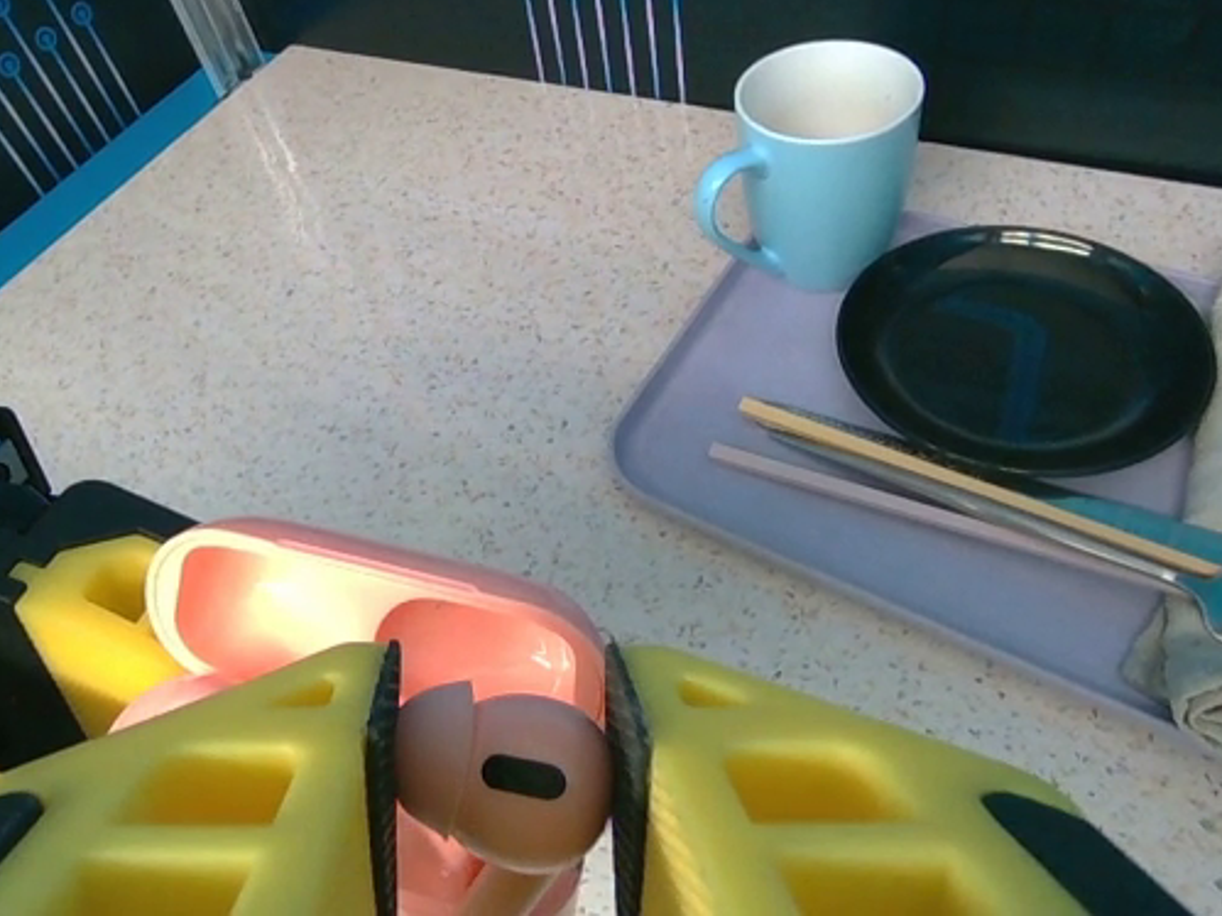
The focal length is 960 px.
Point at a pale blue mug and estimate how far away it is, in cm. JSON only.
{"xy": [826, 108], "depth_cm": 47.1}
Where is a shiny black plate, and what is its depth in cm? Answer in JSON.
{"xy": [1022, 351], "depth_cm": 42.5}
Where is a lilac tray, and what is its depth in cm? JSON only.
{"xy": [1061, 620], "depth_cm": 35.4}
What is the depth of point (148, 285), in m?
0.632
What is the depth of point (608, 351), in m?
0.502
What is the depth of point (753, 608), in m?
0.388
